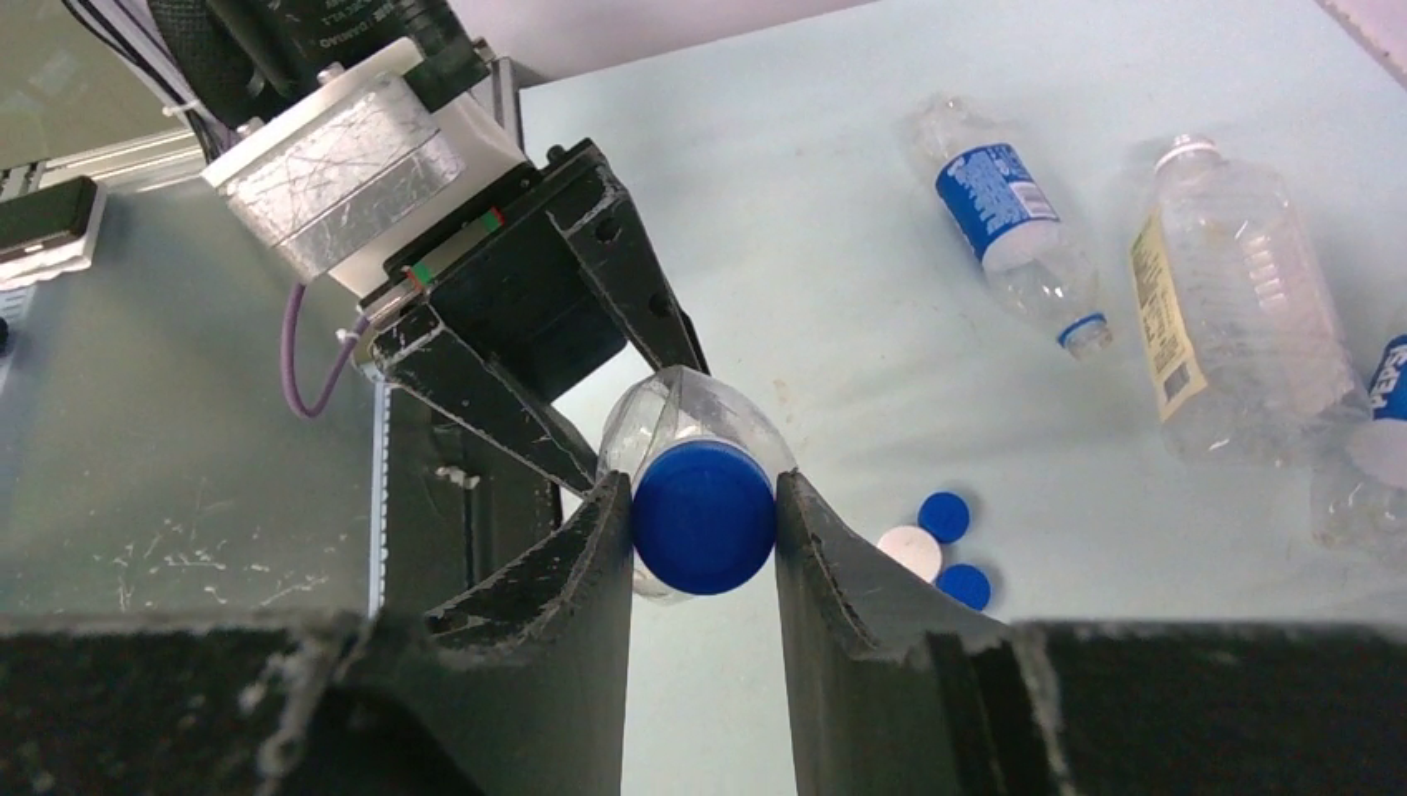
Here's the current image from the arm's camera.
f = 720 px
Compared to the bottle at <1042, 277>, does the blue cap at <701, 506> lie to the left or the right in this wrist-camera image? left
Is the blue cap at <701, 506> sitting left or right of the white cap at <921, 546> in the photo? left
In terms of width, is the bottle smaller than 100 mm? yes
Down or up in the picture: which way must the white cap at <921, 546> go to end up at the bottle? up
